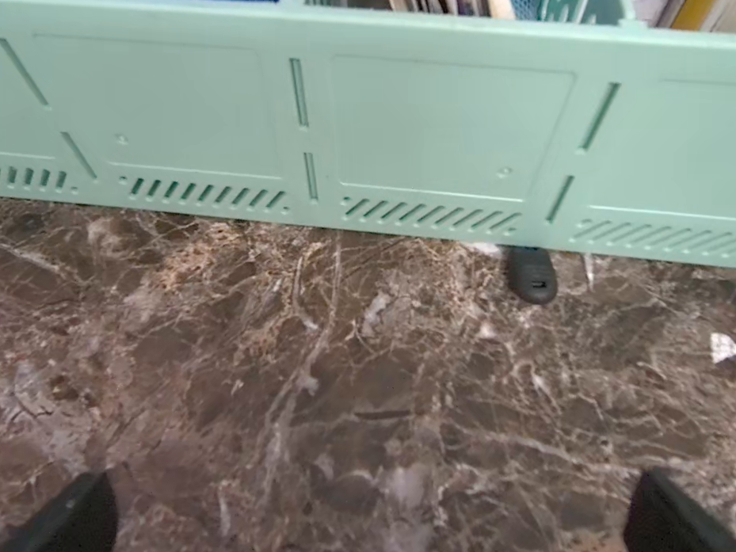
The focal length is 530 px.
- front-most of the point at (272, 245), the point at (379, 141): the point at (379, 141)
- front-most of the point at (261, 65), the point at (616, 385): the point at (261, 65)
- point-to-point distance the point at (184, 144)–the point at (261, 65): 4.6 cm
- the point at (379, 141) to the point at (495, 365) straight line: 7.8 cm
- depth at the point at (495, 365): 17.8 cm
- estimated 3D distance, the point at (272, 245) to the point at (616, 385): 12.4 cm
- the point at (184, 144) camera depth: 16.4 cm
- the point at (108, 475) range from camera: 16.5 cm
